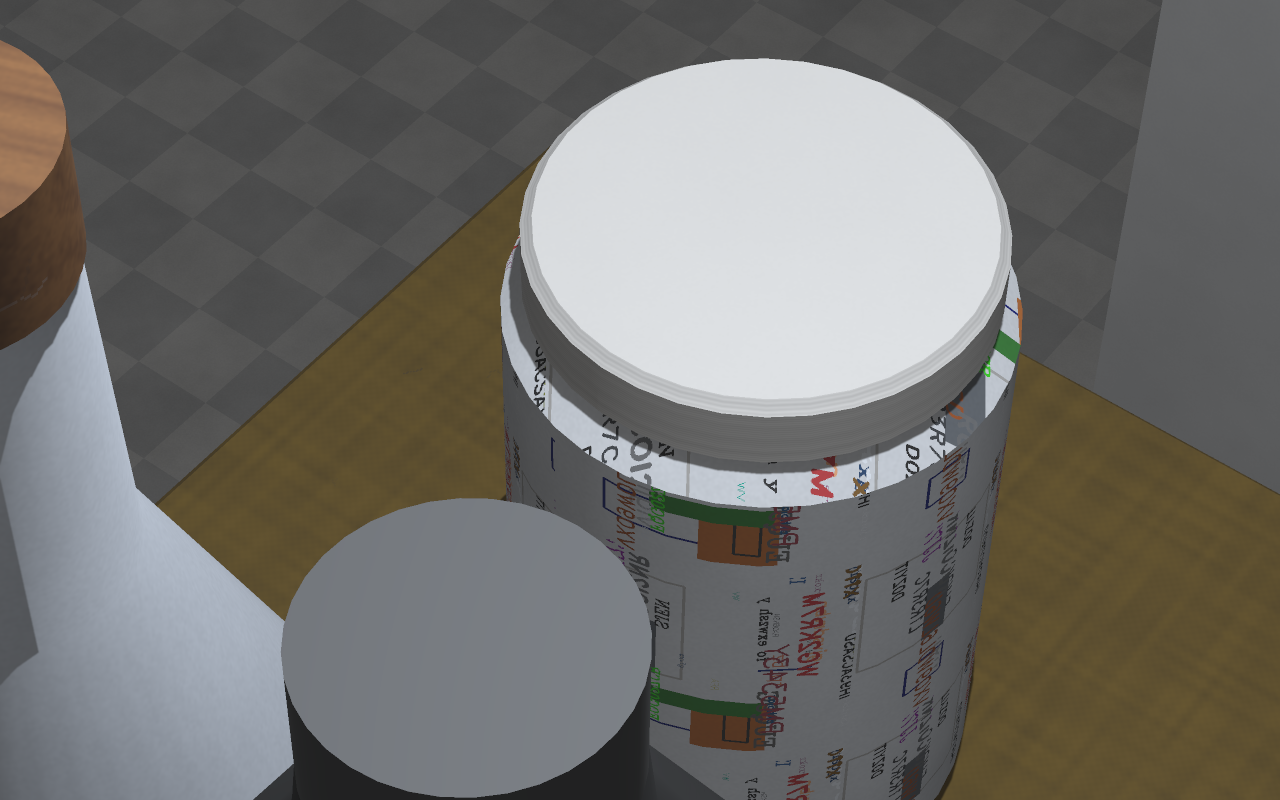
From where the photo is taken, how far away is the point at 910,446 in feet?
1.734

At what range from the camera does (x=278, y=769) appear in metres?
0.387

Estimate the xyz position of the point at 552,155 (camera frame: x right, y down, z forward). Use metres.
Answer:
(-0.014, -0.040, 0.546)

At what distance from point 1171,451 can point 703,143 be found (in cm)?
17.8

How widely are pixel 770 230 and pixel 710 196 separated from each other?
1.2cm

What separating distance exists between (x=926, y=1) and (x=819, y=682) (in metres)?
1.276

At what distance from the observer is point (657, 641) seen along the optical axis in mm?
557

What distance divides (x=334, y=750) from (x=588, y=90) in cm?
150.8

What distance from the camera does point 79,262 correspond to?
0.329 metres

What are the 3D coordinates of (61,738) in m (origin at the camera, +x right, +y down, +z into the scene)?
(-0.063, 0.037, 0.363)

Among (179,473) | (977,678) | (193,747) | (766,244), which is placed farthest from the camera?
(179,473)

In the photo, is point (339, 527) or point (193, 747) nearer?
point (193, 747)

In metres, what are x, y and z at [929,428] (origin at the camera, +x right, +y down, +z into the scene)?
(0.046, 0.005, 0.530)

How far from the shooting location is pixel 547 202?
539 millimetres

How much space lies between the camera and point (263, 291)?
166.0cm

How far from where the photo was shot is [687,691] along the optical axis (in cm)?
56.5

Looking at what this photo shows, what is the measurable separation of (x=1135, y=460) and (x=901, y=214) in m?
0.164

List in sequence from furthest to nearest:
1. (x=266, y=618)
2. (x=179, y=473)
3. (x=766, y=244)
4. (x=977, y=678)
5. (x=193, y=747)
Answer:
1. (x=179, y=473)
2. (x=977, y=678)
3. (x=766, y=244)
4. (x=266, y=618)
5. (x=193, y=747)

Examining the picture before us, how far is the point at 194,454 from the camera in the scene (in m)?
1.590

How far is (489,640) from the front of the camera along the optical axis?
0.267m

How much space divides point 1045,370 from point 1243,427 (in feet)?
1.643

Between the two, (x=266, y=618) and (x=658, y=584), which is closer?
(x=266, y=618)
